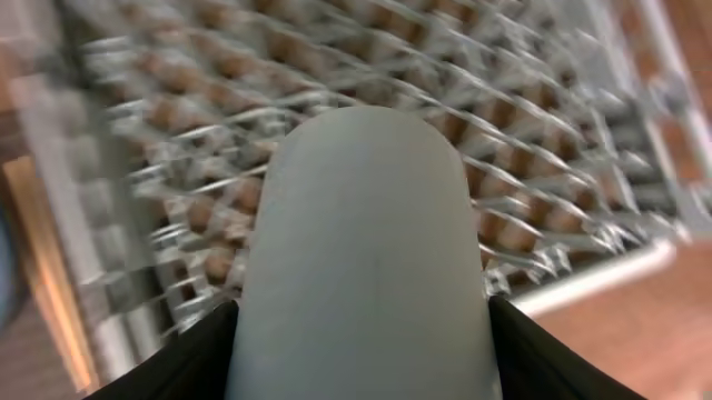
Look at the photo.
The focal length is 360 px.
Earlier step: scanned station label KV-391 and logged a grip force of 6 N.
what is distance of the grey rack at (x=167, y=145) to the camera
[millimeters]
Answer:
347
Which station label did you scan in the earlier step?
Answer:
The station label I scanned was KV-391.
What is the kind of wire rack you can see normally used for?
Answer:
A wire rack like this is normally used for holding things such as dishes while they drain and dry.
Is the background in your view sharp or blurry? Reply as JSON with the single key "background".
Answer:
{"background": "blurry"}
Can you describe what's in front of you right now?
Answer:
A smooth, plain grey-green object with rounded upper corners sits between my two black gripper fingers. Behind it is a grey wire rack with a criss-cross pattern, resting on a brownish surface. Thin light-brown sticks and part of a bluish object are visible at the left.
Work out how far the spot at (x=472, y=47) is from the grey rack at (x=167, y=145). [millimeters]
Answer:
320
